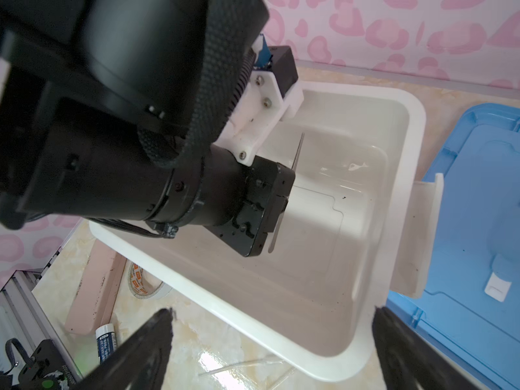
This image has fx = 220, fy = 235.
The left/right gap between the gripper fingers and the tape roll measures 23 cm to the left.
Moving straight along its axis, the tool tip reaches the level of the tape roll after 22 cm.
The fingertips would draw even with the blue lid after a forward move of 16 cm.
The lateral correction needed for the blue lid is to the right.
